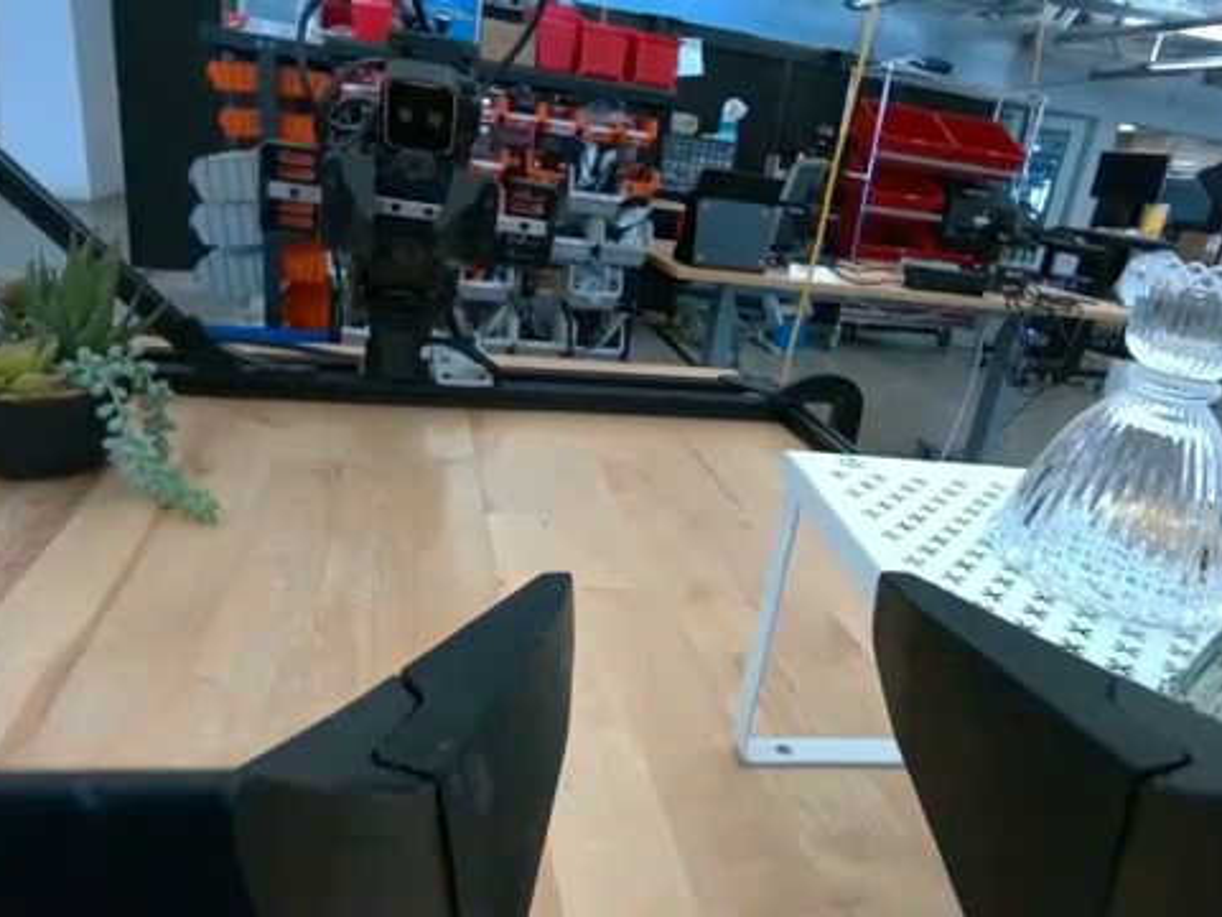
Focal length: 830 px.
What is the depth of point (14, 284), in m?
0.51
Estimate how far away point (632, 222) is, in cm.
231.0
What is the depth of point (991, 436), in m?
3.19
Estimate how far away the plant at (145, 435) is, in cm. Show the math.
True size: about 4.4 cm
Opposite edges: (110, 456), (172, 421)
Apparent size = sqrt((172 - 110)^2 + (456 - 421)^2) = 71 px
Depth = focal length * true size / apparent size = 830 * 4.4 / 71 = 51.4 cm
